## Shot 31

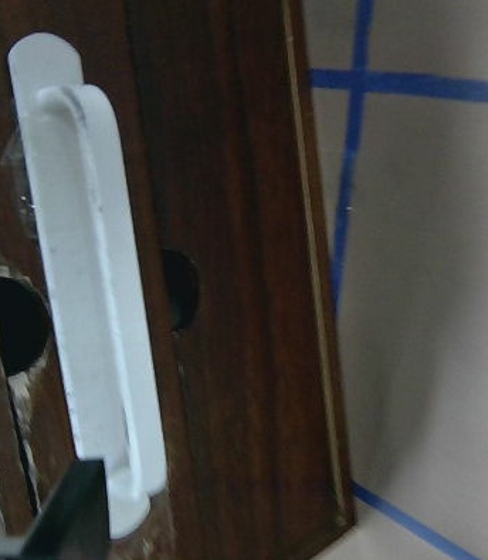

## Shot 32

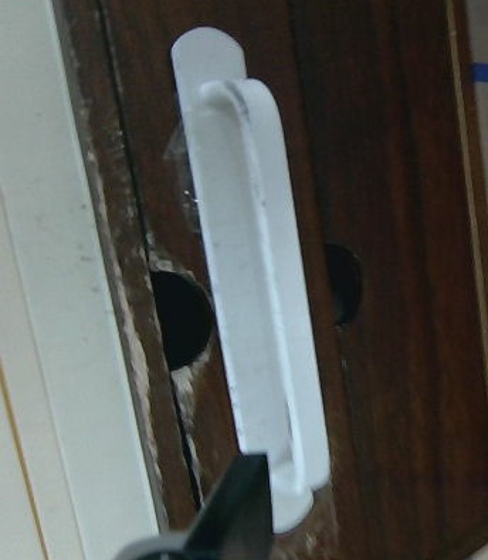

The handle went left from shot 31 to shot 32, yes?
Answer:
No
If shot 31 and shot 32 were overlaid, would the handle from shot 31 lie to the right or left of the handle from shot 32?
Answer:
Left
